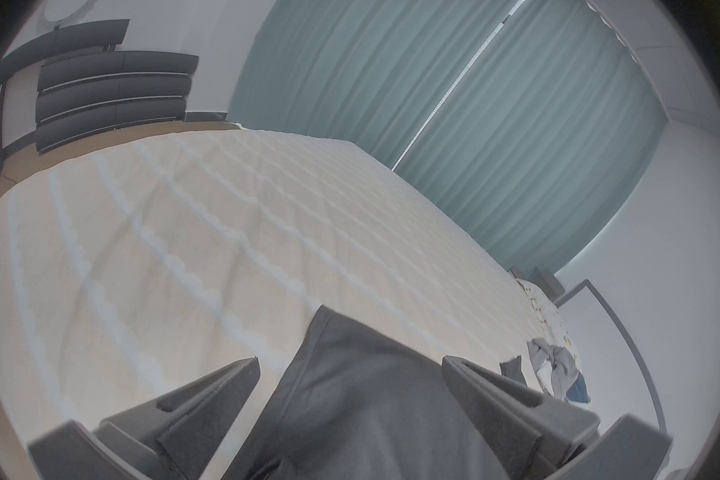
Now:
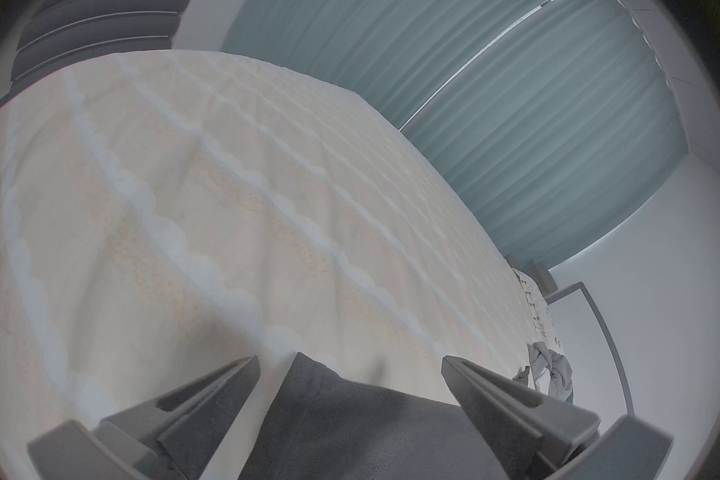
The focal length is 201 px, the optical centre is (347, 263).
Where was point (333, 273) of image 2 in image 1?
[338, 277]
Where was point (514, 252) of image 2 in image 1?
[518, 263]
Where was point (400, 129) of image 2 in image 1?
[394, 166]
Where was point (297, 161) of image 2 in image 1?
[313, 217]
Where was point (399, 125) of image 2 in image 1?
[394, 161]
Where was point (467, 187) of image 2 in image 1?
[462, 209]
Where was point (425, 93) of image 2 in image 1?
[412, 131]
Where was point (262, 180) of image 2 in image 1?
[296, 231]
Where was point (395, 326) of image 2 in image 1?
[376, 306]
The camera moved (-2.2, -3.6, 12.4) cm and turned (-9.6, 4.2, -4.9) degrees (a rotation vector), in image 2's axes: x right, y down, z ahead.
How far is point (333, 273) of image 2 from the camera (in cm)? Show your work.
In image 1: (338, 277)
Lens distortion: small
Without the rotation = (338, 277) rotated by (9.6, -4.2, 4.9) degrees = (323, 242)
Parallax in y = 242 − 273 = -31 px
Pixels from centre = 242 − 263 = -21 px
Depth = (focal length × move down − pixels from centre × move ahead) / parallax = (201 × (-3.6) − (-21) × 12.4) / (-31) = (-723.6 − (-260.4)) / (-31) = -463.2 / (-31) = 14.9 cm
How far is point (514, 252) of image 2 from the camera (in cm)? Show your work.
In image 1: (518, 263)
Lens distortion: too large to triangulate
Estimated depth ≈ 136.8 cm
